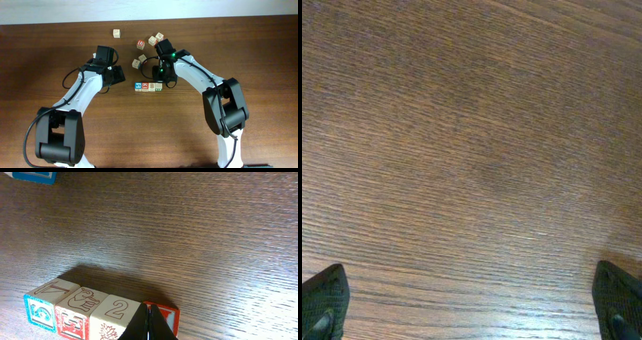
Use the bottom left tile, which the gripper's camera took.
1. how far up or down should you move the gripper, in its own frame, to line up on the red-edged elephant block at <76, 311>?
1.0 centimeters down.
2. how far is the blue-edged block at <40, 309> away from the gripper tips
Approx. 8.7 centimeters.
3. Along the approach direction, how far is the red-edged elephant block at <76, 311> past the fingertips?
Approx. 0.8 centimeters.
